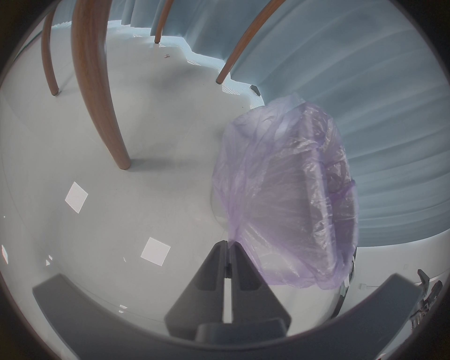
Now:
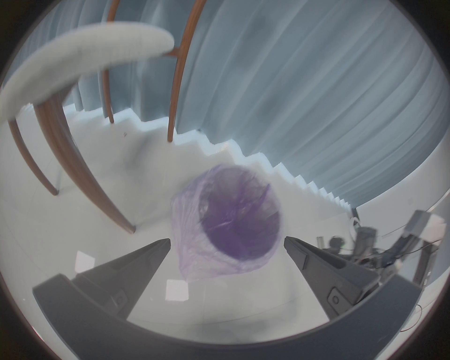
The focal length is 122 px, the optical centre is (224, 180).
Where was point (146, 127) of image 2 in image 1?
[194, 61]
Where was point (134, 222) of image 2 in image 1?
[134, 155]
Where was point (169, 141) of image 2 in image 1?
[218, 82]
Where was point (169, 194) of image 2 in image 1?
[198, 138]
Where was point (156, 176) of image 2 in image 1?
[188, 109]
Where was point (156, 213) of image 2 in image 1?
[170, 155]
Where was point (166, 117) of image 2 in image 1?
[224, 59]
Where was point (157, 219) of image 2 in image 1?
[168, 163]
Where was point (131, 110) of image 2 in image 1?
[184, 39]
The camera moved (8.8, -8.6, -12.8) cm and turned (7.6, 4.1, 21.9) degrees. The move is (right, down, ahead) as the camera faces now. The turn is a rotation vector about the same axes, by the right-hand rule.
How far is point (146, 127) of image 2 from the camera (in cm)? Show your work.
Match in image 1: (194, 61)
Lens distortion: too large to triangulate
Depth by eye ~ 53.2 cm
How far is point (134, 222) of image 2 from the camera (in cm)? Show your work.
Match in image 1: (134, 155)
Lens distortion: too large to triangulate
Depth by eye ~ 33.8 cm
